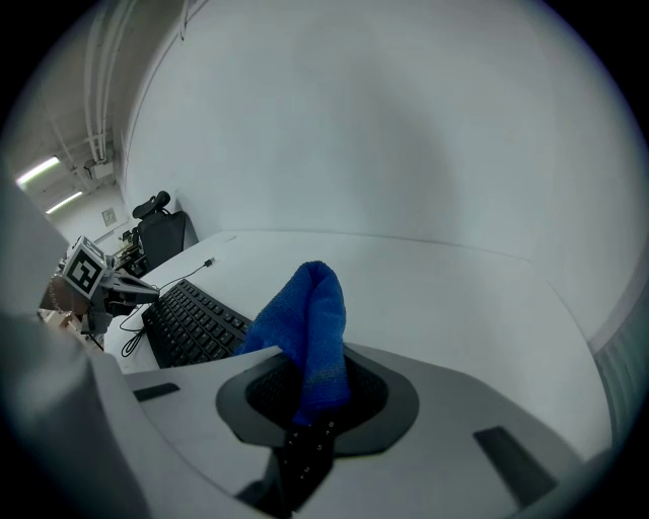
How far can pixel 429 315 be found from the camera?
6.75 inches

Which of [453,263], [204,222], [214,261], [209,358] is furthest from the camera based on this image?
[204,222]

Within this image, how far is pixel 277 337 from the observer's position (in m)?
0.08

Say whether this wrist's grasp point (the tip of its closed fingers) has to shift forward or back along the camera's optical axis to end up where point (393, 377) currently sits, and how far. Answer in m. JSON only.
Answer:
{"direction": "back", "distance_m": 0.047}

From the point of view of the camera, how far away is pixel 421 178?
0.29 m

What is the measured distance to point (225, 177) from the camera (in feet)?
1.68

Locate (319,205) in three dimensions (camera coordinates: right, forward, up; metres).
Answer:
(-0.012, 0.425, 0.167)

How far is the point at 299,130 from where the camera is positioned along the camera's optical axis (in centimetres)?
33.3

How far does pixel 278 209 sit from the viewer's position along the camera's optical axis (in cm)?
49.1

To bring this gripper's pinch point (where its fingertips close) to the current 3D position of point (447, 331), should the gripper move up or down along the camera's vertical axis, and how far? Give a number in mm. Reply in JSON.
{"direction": "down", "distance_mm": 30}

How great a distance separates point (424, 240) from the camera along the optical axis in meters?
0.34

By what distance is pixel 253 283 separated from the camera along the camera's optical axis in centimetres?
27.7

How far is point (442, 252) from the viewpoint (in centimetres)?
28.2

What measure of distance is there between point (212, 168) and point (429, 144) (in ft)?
2.52

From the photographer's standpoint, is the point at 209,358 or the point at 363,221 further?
the point at 363,221

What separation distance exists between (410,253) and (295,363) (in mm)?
305

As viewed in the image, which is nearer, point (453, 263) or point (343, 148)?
point (453, 263)

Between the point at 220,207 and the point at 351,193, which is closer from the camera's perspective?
the point at 351,193

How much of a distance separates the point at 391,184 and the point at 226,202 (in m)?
0.64

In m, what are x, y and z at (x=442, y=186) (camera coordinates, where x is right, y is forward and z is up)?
(0.264, 0.271, 0.173)

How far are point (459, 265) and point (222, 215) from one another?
0.87 metres

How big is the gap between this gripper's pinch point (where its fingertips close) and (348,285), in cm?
14.5

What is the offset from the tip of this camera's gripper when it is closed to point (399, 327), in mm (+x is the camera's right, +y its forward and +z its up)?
(97, 60, -25)

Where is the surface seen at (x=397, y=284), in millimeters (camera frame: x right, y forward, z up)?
(116, 229, -33)

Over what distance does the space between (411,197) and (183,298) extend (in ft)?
1.70

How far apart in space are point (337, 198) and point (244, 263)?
291 mm

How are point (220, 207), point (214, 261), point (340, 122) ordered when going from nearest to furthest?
point (340, 122) < point (214, 261) < point (220, 207)
